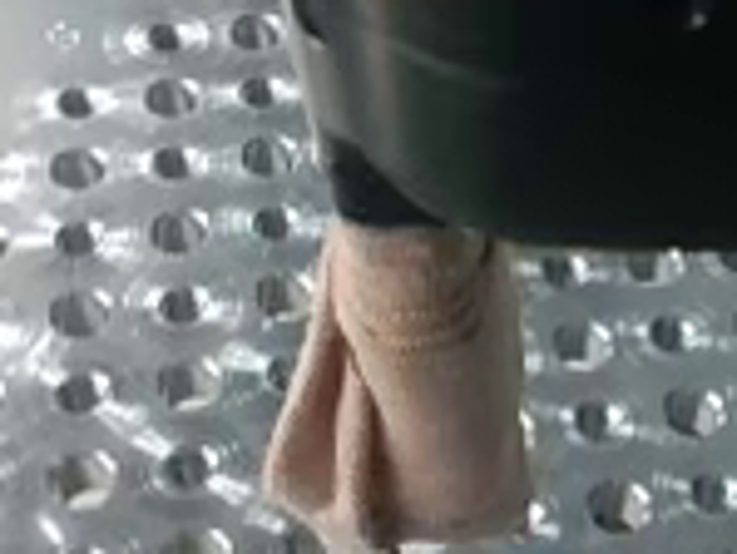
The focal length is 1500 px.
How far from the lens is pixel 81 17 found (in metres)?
0.268

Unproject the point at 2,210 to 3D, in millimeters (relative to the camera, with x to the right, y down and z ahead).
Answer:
(-54, -10, 242)

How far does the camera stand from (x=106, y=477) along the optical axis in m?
0.212

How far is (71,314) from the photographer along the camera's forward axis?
0.755ft

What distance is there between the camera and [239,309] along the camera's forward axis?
23.0 cm

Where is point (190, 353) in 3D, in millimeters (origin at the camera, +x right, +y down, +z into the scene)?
(-25, 11, 225)

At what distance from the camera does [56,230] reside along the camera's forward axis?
23.9cm

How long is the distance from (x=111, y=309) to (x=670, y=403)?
8.3 cm

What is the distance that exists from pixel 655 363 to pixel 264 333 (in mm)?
58

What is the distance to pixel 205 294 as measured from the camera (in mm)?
231

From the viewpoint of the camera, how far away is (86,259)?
0.236m

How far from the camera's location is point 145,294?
0.759 feet

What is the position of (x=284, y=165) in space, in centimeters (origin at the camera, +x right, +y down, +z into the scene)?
(-1.3, -1.8, 24.9)

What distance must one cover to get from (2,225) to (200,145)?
0.032m

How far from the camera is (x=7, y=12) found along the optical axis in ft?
0.882
